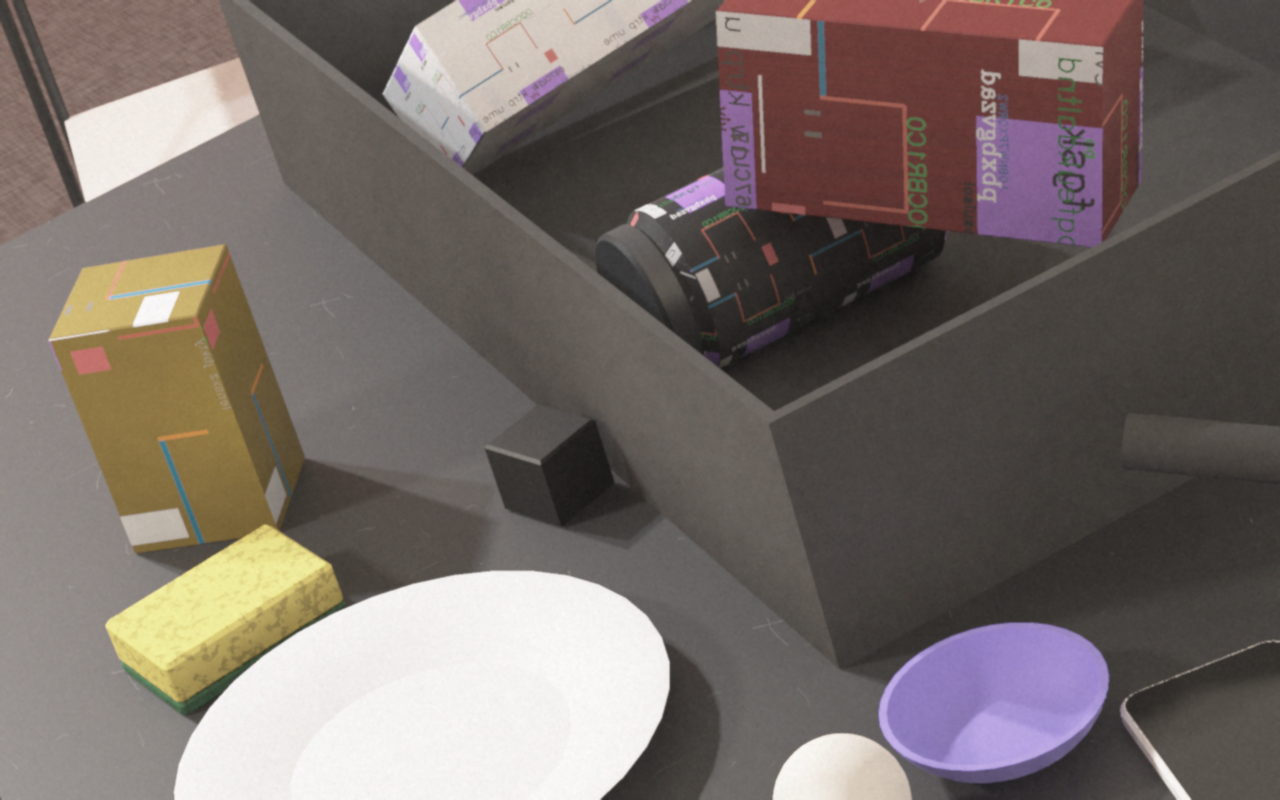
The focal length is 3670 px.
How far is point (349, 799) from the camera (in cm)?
146.7
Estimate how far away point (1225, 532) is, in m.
1.47
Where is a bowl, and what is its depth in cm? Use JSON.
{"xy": [995, 701], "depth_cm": 141.2}
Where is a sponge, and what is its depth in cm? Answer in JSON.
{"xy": [223, 617], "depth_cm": 156.0}
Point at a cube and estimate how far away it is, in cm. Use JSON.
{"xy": [549, 465], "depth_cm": 158.6}
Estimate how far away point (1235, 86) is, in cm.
176.6
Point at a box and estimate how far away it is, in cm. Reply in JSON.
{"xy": [935, 112], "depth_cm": 155.2}
